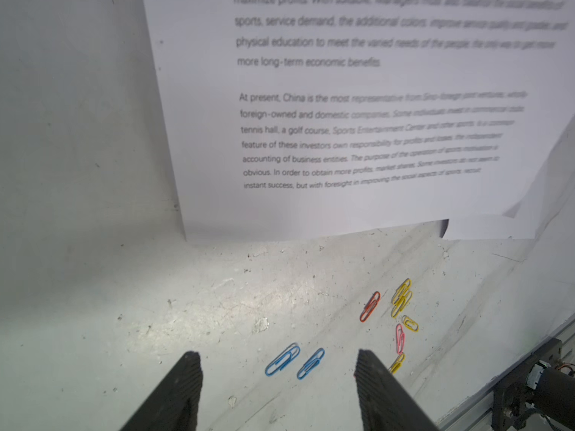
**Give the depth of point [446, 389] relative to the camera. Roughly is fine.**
307 millimeters.

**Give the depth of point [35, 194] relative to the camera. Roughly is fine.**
103 millimeters.

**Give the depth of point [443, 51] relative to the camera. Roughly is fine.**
108 millimeters.

